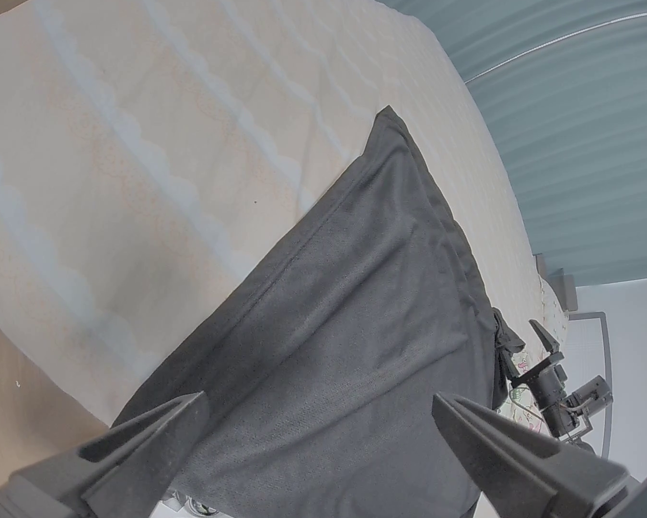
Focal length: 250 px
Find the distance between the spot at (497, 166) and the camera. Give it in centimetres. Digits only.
88.3
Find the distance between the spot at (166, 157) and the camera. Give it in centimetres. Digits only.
12.7
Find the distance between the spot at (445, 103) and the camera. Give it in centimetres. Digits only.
54.5
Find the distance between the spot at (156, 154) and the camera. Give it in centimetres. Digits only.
12.4
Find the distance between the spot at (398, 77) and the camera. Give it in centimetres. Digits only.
37.8
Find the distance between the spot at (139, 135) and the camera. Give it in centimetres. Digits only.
11.8
